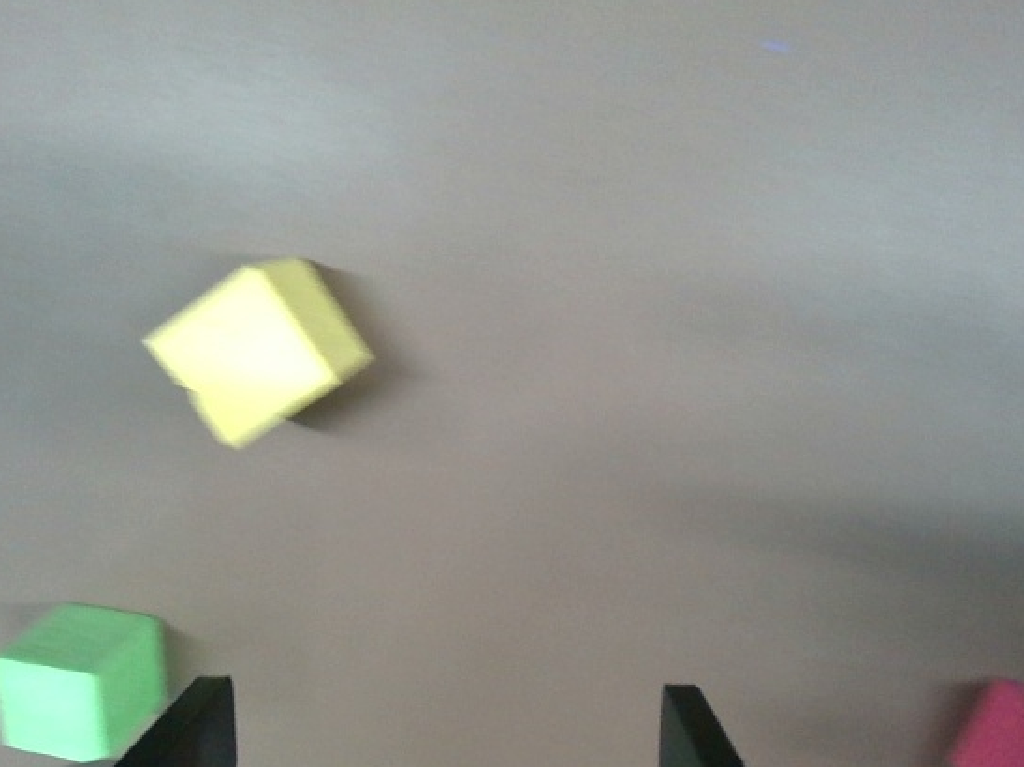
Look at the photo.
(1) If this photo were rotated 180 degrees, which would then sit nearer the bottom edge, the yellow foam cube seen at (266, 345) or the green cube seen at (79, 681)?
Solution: The yellow foam cube
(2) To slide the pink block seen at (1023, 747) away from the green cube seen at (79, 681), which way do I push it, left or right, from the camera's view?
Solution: Right
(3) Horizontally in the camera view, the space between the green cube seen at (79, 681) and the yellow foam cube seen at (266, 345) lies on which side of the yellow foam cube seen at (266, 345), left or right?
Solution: Left
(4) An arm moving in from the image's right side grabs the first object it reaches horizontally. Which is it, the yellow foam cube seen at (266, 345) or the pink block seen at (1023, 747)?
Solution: The pink block
